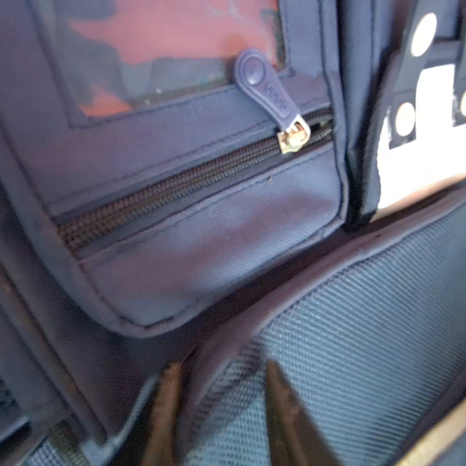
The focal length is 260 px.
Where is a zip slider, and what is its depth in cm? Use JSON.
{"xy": [257, 80], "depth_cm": 9.2}
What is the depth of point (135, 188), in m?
0.081
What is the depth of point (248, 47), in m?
0.092
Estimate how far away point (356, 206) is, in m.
0.130
